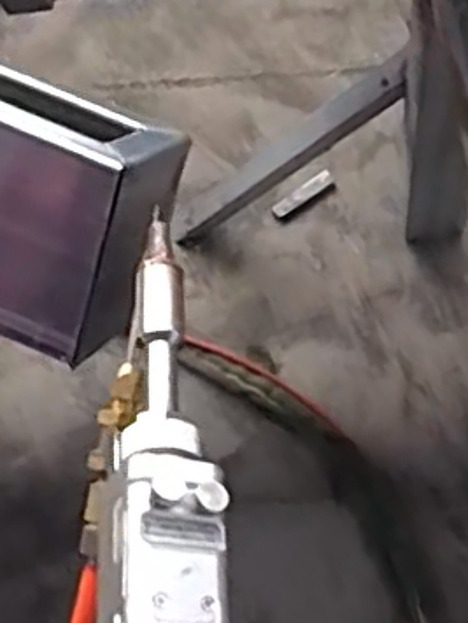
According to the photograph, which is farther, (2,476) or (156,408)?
(2,476)

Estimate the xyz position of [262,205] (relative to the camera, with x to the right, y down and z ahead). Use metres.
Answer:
(0.038, -0.141, 1.304)

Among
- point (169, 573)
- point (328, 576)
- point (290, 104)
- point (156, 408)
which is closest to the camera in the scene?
point (169, 573)

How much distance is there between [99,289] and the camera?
1.452 ft

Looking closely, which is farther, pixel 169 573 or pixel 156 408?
pixel 156 408

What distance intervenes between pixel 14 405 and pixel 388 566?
0.52m

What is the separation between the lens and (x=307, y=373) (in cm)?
124.7

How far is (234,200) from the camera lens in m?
1.21

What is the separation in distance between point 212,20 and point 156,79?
0.368ft

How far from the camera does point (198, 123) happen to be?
4.450ft

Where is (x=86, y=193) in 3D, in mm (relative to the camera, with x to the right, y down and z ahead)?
(-62, -50, 424)

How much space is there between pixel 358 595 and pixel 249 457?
21.7 cm

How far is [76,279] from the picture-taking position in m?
0.44

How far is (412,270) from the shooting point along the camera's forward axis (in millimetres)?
1264

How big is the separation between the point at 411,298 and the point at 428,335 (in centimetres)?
5.4

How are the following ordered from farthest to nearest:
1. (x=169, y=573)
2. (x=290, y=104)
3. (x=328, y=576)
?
(x=290, y=104), (x=328, y=576), (x=169, y=573)

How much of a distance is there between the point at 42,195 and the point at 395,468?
2.771 ft

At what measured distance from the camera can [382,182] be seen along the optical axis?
1290 mm

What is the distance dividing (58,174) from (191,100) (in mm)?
961

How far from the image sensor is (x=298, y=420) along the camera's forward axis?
1191mm

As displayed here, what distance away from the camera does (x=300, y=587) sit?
1189 mm

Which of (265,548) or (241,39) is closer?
(265,548)

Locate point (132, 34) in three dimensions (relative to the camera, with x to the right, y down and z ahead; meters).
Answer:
(-0.138, -0.381, 1.368)
